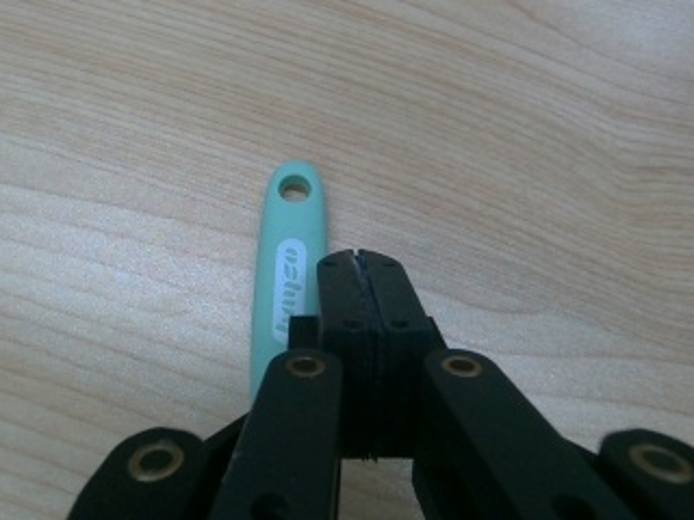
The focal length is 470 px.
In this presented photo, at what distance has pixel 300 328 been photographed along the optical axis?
0.08m

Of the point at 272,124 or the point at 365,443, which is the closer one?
the point at 365,443

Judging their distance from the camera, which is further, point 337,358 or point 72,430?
point 72,430

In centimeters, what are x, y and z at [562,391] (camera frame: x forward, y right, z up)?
(11.3, 5.0, -3.1)

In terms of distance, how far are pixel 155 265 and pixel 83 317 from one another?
0.82 inches

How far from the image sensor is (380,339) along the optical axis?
7.5cm

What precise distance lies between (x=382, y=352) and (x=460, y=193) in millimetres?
65

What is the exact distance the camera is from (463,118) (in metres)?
0.13

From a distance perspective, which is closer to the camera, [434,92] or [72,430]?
[72,430]

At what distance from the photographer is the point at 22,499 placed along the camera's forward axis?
98 millimetres

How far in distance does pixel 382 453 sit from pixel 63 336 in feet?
0.27

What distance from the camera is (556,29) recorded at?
0.14m

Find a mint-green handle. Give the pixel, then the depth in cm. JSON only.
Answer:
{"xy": [289, 254], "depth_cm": 10.9}

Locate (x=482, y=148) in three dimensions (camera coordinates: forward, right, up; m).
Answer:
(0.131, 0.037, 0.030)

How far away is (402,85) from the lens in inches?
5.32

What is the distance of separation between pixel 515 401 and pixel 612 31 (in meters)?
0.13

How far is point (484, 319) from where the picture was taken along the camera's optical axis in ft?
0.38

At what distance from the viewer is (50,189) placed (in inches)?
4.67
